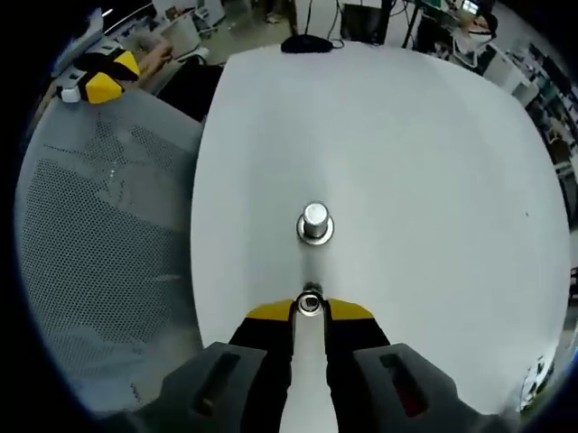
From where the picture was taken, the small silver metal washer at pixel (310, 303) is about 125 mm away.
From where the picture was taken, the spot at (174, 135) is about 222 mm away.
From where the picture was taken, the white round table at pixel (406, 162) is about 217 mm away.
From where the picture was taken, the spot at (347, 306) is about 94 mm away.
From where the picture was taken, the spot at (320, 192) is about 212 mm away.
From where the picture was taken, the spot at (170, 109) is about 201 mm away.
